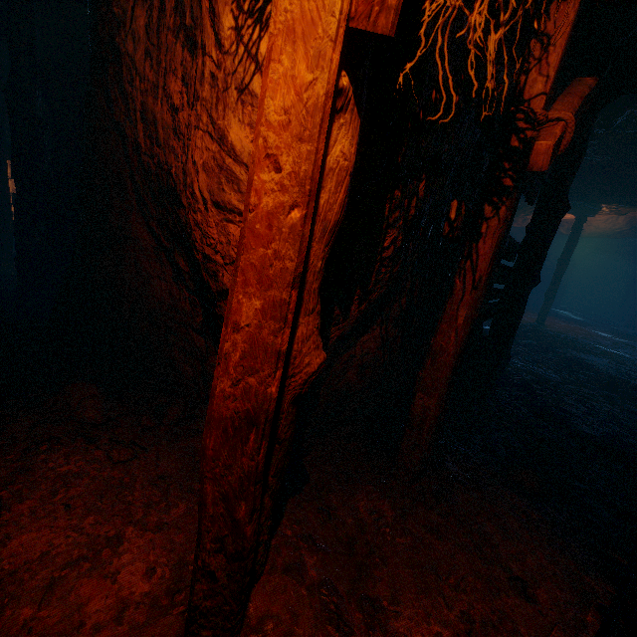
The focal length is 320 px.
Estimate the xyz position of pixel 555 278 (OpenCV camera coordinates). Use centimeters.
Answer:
(1029, -175, 1381)

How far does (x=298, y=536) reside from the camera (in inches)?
84.7

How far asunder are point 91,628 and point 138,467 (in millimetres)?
1035

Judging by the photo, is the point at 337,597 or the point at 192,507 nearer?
the point at 337,597

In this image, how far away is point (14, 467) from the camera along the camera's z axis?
2.09 metres

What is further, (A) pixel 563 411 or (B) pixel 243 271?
(A) pixel 563 411

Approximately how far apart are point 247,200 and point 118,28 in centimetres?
328

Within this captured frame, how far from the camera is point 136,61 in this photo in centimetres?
277

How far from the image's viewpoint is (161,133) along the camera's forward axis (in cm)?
268

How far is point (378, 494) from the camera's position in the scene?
2744 mm

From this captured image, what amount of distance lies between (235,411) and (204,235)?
160 centimetres

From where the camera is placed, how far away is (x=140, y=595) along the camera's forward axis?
1.71 metres

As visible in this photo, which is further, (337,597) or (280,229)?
(337,597)

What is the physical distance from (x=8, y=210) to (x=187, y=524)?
728cm

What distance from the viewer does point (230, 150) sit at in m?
2.06

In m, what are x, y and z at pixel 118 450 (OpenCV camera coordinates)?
(-1.52, 1.01, 2.43)

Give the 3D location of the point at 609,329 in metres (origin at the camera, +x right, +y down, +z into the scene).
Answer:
(14.90, 0.59, 16.30)

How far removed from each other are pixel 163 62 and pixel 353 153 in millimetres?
2402

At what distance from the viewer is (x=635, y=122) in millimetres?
5930

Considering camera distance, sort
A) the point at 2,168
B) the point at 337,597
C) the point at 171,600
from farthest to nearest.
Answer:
the point at 2,168 → the point at 337,597 → the point at 171,600

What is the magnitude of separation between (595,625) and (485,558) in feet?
2.05

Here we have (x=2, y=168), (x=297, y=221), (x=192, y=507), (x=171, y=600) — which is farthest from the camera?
(x=2, y=168)

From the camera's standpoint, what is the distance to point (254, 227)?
101 cm
